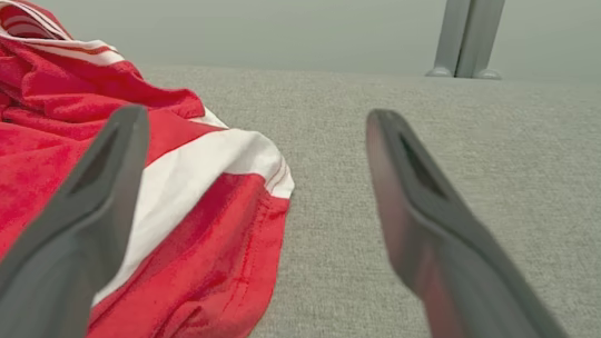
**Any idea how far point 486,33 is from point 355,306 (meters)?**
Around 0.609 m.

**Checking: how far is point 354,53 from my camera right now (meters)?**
Around 0.781 m.

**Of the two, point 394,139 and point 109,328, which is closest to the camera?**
Point 394,139.

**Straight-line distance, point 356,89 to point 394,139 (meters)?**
Around 0.354 m.

